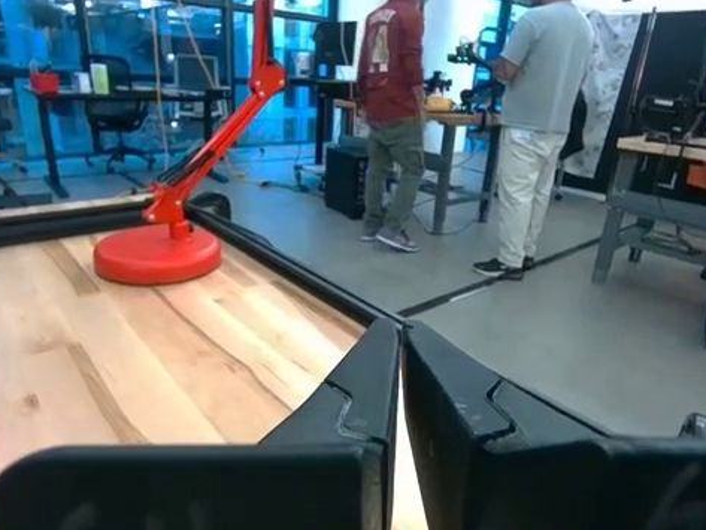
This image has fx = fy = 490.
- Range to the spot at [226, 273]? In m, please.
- 0.59 meters
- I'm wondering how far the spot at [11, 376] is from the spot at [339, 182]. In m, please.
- 3.09 meters
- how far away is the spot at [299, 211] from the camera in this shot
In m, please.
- 3.33 meters
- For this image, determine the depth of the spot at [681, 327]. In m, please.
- 2.12 meters
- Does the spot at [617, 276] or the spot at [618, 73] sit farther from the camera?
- The spot at [618, 73]
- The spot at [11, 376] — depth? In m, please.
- 0.38 meters
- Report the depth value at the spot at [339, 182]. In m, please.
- 3.40 meters
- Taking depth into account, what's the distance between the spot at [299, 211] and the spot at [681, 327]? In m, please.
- 2.28 meters
